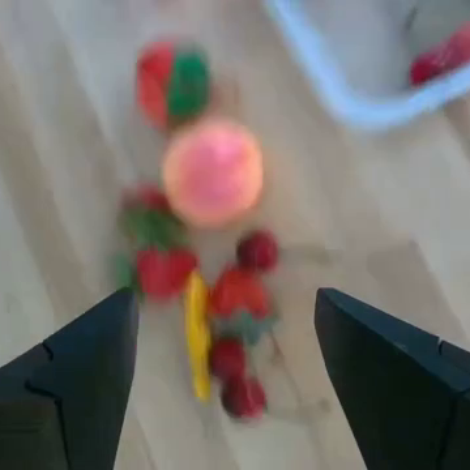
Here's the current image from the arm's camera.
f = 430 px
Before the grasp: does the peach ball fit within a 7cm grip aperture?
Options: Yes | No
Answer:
Yes
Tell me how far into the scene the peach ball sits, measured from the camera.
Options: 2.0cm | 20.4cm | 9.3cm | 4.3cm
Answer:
20.4cm
